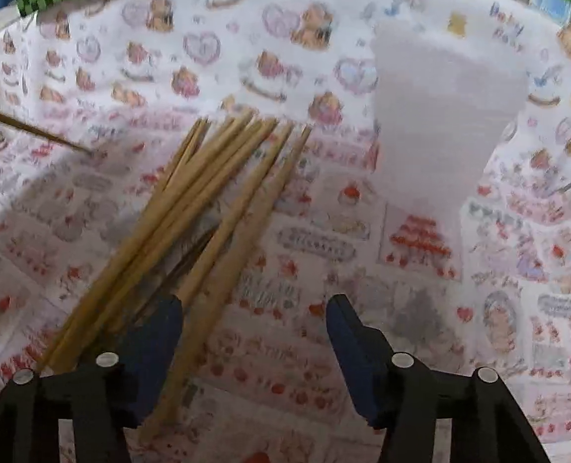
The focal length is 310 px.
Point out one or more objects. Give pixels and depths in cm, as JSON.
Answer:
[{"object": "desk", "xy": [354, 458], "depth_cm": 9.8}, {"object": "chopsticks", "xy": [204, 205], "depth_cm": 18.6}]

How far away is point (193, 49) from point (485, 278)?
11.00 inches

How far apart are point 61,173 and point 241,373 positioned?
0.740 feet

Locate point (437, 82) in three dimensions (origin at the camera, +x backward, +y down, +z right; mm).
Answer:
(-113, -65, 70)

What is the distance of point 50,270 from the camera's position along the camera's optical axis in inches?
5.81

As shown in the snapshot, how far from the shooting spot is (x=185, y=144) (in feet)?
0.753

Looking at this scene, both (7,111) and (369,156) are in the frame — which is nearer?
(369,156)

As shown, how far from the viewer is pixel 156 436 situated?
9.9 cm

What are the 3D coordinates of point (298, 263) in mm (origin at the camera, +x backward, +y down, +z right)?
(-161, 17, 7)

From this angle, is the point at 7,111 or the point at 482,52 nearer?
the point at 482,52

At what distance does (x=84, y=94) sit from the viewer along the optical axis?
0.272 meters

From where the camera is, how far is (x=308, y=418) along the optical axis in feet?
0.361

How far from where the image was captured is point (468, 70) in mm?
104

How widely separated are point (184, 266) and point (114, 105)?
244 millimetres

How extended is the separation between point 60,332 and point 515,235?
0.281 metres

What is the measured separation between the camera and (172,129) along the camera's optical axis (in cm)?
24.6

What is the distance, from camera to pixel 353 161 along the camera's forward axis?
218 mm

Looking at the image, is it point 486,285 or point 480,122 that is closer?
point 480,122
